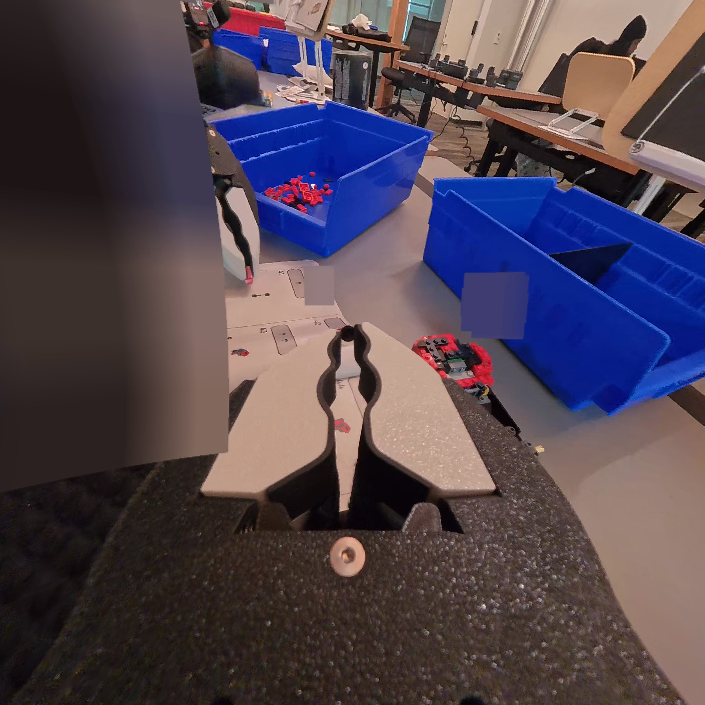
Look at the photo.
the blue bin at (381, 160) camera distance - 14 in
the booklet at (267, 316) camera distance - 12 in
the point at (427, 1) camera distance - 181 in
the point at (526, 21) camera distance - 162 in
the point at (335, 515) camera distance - 7 in
